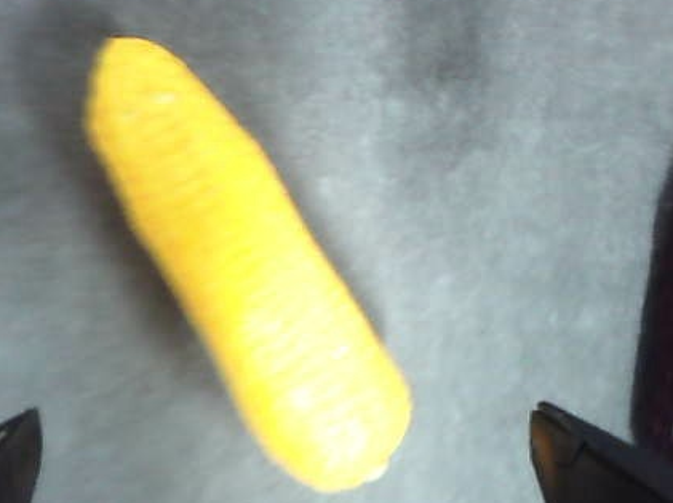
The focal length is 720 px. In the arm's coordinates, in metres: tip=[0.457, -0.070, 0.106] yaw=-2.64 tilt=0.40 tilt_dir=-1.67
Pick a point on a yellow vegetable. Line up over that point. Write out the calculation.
Yellow vegetable: at (317, 387)
Spot straight below the gripper: (229, 373)
Error right in the picture ~ 0.021 m
Error up in the picture ~ -0.003 m
Picture right, in the arm's axes = (cos(yaw), sin(yaw)) = (cos(-2.64), sin(-2.64)) = (-0.877, -0.481)
Picture up, in the arm's axes = (-sin(yaw), cos(yaw)) = (0.481, -0.877)
Move = error right * picture right + error up * picture up = 0.021 * (-0.877, -0.481) + (-0.003) * (0.481, -0.877) = (-0.020, -0.007) m
Goal = tip + move = (0.457, -0.070) + (-0.020, -0.007) = (0.437, -0.077) m
Distance to move = sqrt((-0.020)**2 + (-0.007)**2) = 0.021 m
Lined up to begin with (within 0.02 m)? 0.021 >= 0.02, so no
